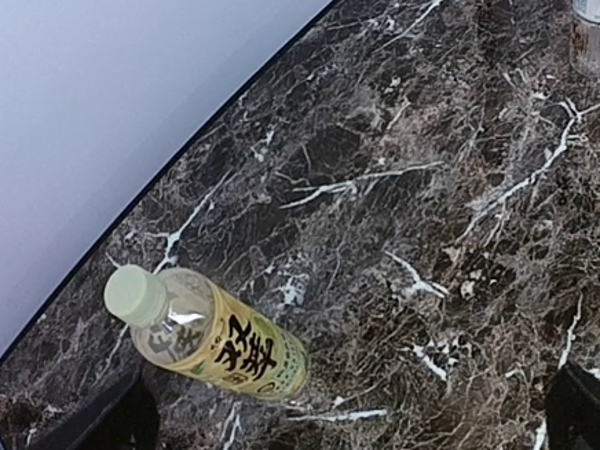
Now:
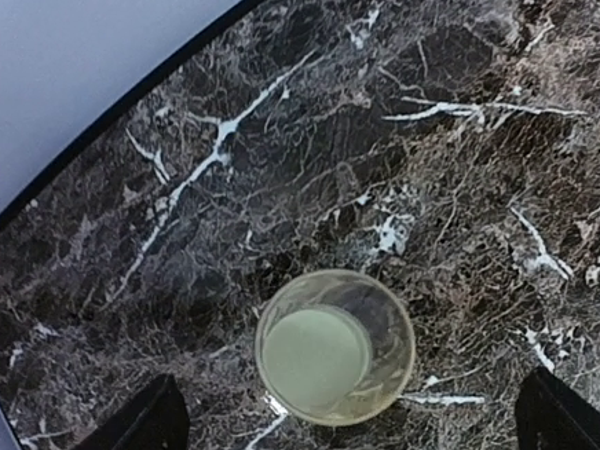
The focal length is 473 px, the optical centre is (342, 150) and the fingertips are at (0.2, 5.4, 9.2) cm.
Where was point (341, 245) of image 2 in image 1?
[257, 306]
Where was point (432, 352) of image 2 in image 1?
[335, 377]
